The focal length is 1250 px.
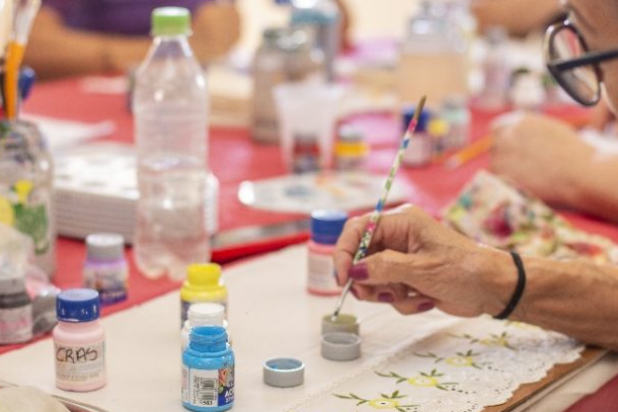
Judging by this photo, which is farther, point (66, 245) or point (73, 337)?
point (66, 245)

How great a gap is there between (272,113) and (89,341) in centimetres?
104

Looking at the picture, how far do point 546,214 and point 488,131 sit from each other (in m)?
0.69

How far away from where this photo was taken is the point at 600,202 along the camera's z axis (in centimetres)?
171

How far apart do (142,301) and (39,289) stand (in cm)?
12

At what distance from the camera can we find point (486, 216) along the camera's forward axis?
5.14 ft

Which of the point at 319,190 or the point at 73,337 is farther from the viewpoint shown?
the point at 319,190

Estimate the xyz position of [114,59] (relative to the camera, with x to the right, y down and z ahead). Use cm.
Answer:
(-40, -31, 259)

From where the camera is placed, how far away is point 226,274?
146 cm

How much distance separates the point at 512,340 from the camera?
130cm

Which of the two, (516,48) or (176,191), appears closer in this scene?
(176,191)

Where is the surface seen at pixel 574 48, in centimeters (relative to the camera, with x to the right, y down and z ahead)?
(22, -13, 101)

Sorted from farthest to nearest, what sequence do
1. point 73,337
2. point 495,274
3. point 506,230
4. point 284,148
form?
point 284,148
point 506,230
point 495,274
point 73,337

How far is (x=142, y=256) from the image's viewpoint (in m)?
1.50

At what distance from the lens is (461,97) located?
2.20 m

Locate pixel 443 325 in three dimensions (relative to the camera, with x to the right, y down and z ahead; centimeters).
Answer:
(14, 13, 133)

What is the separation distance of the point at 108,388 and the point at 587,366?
49 centimetres

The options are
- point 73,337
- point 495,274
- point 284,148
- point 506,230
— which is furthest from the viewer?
point 284,148

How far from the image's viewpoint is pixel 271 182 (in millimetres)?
1848

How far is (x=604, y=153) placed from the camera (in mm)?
1759

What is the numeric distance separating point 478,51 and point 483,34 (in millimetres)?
283

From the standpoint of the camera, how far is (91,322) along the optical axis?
1.11 metres

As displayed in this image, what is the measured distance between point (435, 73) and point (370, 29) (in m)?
2.18
